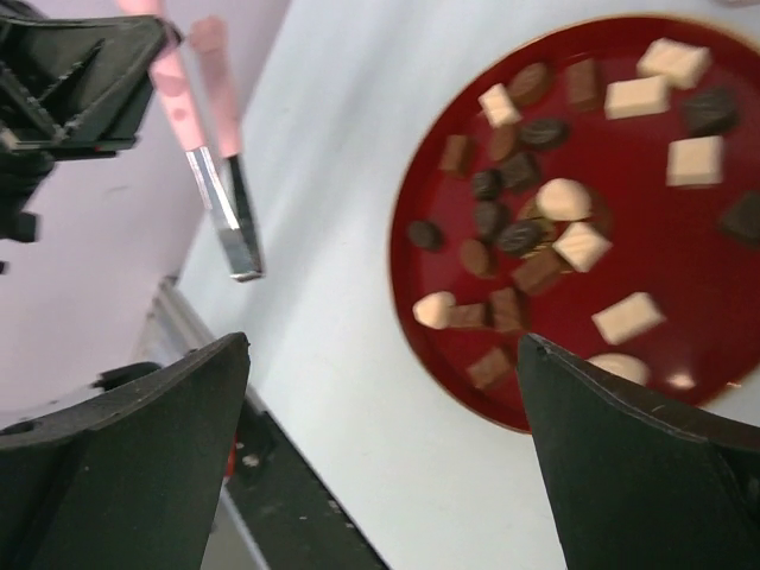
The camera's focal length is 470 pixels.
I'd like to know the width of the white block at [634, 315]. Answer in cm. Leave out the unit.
2.3
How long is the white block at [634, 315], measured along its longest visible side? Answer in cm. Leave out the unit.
3.6
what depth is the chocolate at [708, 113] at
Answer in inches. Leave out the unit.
11.1
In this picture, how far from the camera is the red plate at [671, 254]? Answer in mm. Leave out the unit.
296
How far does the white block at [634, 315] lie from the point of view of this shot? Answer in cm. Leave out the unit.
29.1
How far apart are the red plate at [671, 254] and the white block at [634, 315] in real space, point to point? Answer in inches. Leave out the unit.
1.9
